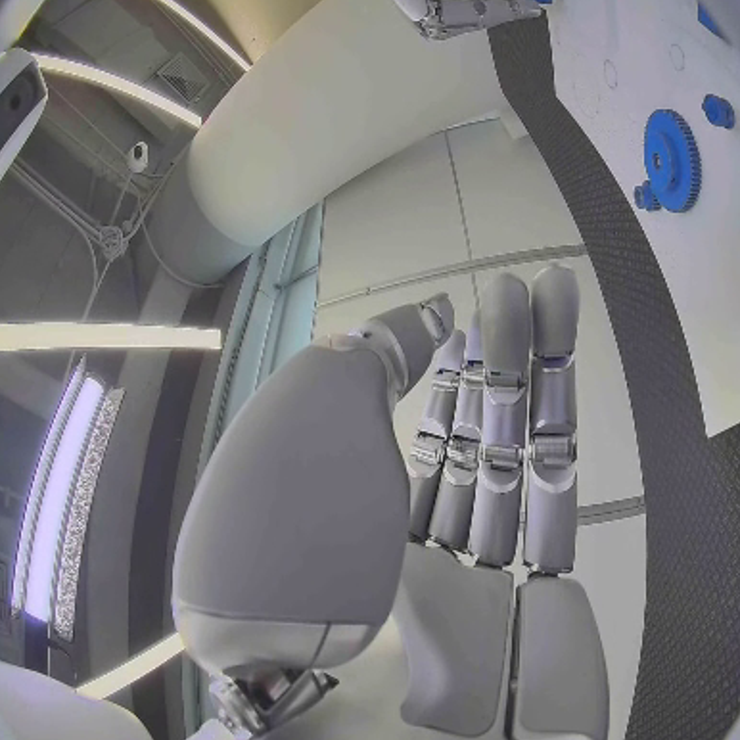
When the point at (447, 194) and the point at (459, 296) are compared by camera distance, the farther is the point at (447, 194).
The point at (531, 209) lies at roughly 1027 mm from the camera.
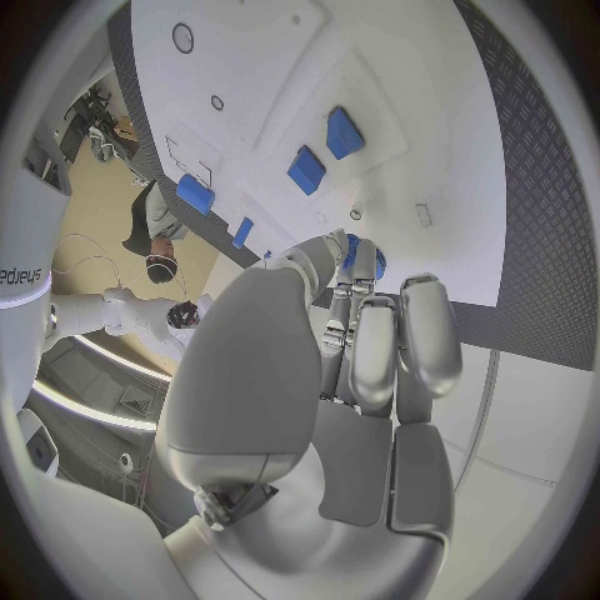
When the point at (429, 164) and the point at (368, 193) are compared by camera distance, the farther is the point at (368, 193).
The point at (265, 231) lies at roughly 233 mm from the camera.
